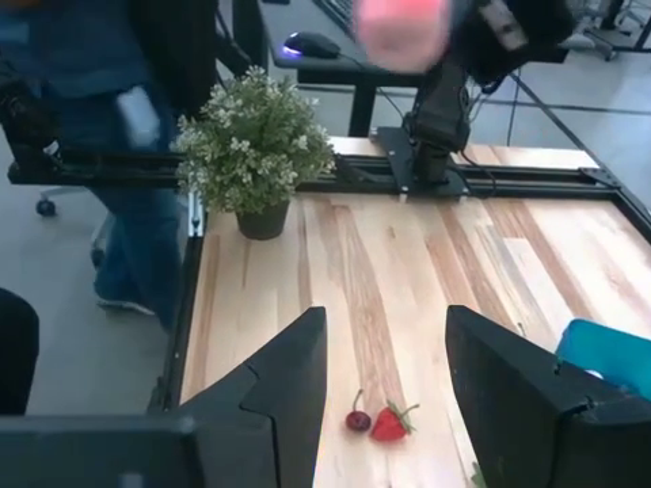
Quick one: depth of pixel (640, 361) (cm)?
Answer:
50.1 cm
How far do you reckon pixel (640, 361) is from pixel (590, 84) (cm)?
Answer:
410.1 cm
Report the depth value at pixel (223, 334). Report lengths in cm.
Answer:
50.8 cm
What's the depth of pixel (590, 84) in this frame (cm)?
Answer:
375.2 cm
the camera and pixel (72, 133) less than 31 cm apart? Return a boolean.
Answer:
false
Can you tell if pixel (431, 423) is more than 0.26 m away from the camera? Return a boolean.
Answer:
true
